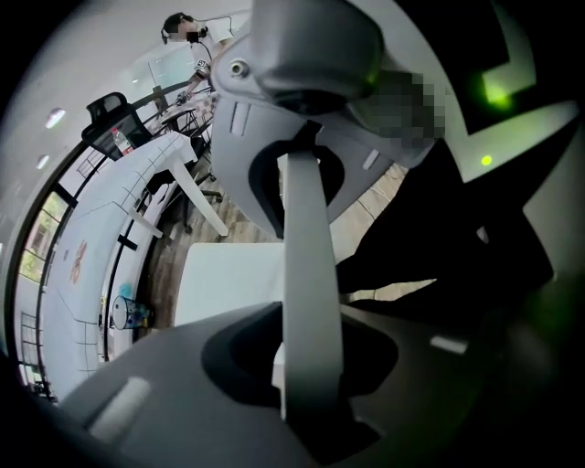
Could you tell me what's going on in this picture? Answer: A fisheye view past grey gripper parts shows a bright room with a long white table, a dark chair, a person wearing a headset in the background, and someone's dark-clothed legs on the right.
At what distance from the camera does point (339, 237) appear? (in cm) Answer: 104.3 cm
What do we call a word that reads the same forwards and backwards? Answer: It is called a palindrome.
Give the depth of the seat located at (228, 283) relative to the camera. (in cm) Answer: 41.5 cm
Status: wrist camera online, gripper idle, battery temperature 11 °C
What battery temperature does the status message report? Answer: 11 °C
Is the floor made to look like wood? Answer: Yes, the floor has a wood-plank look.
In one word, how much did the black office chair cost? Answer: Unknown
